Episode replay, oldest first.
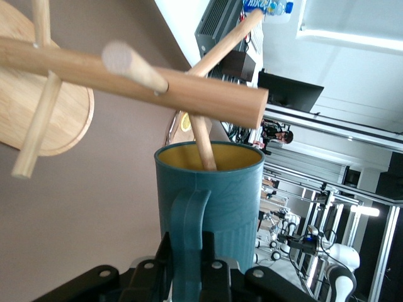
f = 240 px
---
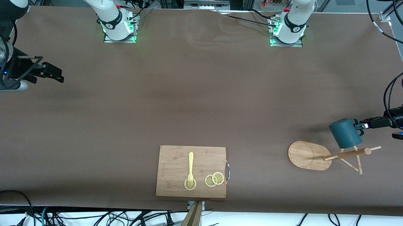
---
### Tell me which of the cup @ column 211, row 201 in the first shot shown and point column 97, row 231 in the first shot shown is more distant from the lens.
point column 97, row 231 in the first shot shown

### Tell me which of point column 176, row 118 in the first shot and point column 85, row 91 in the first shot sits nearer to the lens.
point column 85, row 91 in the first shot

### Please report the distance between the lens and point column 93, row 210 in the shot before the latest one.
around 474 millimetres

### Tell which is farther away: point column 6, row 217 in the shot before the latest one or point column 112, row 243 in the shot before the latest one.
point column 112, row 243 in the shot before the latest one

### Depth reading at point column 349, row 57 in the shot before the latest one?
around 2925 millimetres

